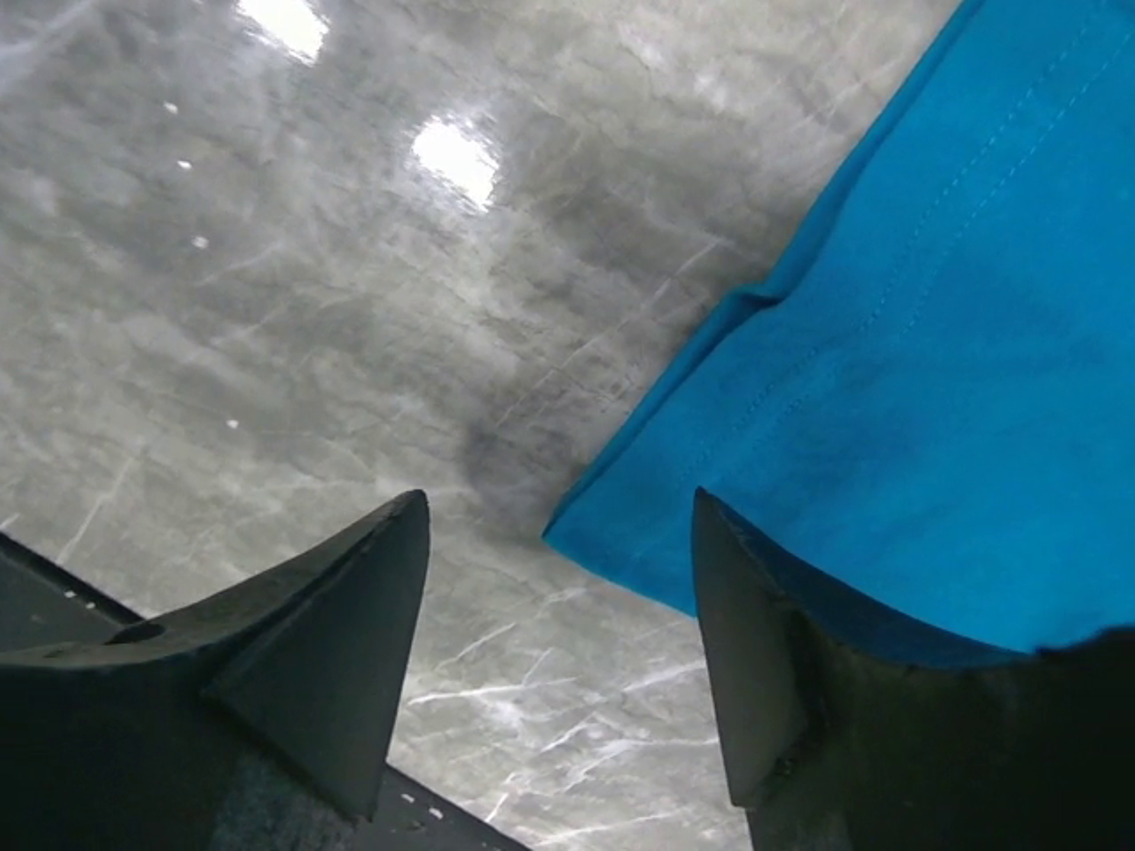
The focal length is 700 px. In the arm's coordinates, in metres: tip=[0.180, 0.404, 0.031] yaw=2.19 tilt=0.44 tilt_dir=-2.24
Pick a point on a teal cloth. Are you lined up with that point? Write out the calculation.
Teal cloth: pixel (908, 406)
Going straight down, the gripper lands at: (569, 471)
Gap right in the image ≈ 0.071 m
Gap up in the image ≈ 0.023 m
Image right, in the arm's axes = (cos(yaw), sin(yaw)) = (cos(2.19), sin(2.19)) = (-0.580, 0.814)
Image up, in the arm's axes = (-sin(yaw), cos(yaw)) = (-0.814, -0.580)
Move = gap right × image right + gap up × image up = 0.071 × (-0.580, 0.814) + 0.023 × (-0.814, -0.580) = (-0.060, 0.044) m
New position = tip + move = (0.180, 0.404) + (-0.060, 0.044) = (0.120, 0.448) m
Distance to move = √((-0.060)² + 0.044²) = 0.074 m
Lined up (within 0.02 m)? 0.074 ≥ 0.02, so no
